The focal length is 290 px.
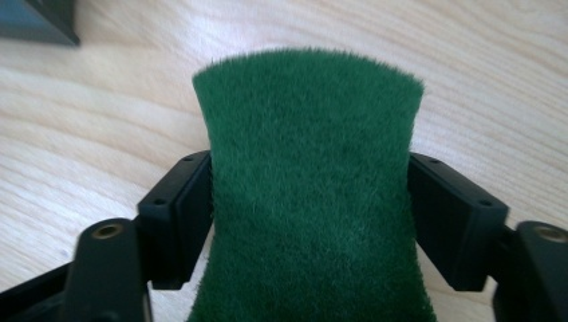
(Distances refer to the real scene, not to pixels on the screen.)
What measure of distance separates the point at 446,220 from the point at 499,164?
73 millimetres

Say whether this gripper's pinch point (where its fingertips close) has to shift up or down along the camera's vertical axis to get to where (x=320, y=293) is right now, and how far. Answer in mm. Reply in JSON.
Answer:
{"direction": "down", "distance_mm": 27}

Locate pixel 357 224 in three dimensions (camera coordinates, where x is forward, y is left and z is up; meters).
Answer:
(0.078, -0.020, -0.017)

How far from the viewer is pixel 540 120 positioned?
12.6 centimetres

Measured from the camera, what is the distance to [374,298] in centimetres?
7.4

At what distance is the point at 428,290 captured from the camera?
10.9 cm

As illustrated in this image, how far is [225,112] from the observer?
0.08 meters

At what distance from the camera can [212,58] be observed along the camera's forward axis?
0.394 ft

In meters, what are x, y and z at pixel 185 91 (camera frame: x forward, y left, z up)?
(0.118, 0.040, 0.028)

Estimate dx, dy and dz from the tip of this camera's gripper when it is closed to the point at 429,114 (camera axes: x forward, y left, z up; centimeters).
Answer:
(1.2, -5.3, 2.6)

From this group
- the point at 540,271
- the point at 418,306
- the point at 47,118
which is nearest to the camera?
the point at 540,271

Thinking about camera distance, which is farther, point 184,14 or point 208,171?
point 184,14

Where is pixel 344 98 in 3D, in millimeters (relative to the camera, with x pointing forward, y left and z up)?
(82, -17, 17)

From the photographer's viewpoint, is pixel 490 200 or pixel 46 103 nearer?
pixel 490 200

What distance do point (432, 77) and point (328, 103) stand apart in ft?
0.23

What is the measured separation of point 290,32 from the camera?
0.406 ft

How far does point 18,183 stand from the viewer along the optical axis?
110 millimetres

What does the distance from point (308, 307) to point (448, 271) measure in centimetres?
3.6

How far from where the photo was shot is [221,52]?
121 millimetres

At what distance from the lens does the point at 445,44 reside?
0.13 m

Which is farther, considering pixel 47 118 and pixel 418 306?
pixel 47 118

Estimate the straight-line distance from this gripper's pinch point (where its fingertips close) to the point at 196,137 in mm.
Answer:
46

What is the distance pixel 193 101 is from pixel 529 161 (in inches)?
5.69

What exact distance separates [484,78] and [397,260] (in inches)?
3.89

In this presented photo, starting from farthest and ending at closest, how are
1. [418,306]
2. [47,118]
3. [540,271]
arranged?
1. [47,118]
2. [418,306]
3. [540,271]

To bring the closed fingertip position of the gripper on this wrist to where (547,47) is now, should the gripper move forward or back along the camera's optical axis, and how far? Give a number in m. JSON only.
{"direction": "forward", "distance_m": 0.018}
